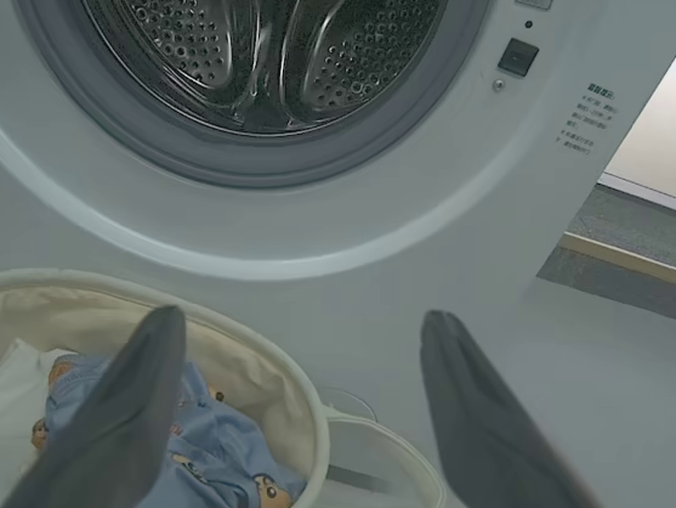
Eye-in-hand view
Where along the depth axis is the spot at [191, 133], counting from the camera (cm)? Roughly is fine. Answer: It's about 48 cm away.
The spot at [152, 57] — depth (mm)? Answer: 452 mm, roughly.
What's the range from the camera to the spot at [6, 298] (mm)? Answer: I'd say 465 mm.
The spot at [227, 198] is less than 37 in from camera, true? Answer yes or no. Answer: yes
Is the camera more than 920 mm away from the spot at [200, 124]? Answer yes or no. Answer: no
